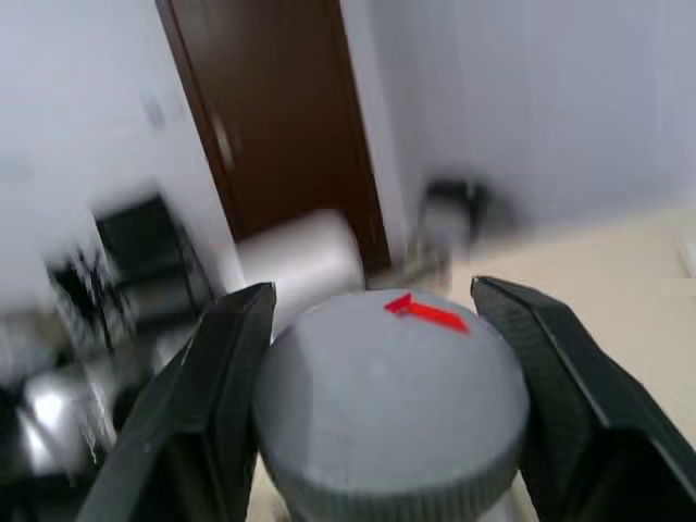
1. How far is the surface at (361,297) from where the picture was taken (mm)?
87 millimetres
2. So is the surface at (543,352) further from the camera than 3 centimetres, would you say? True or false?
true
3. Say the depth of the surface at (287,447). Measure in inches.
2.6 inches
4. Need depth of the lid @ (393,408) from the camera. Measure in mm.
66 millimetres
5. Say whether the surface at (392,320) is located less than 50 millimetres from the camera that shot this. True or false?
false
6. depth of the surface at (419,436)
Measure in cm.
6.3 centimetres
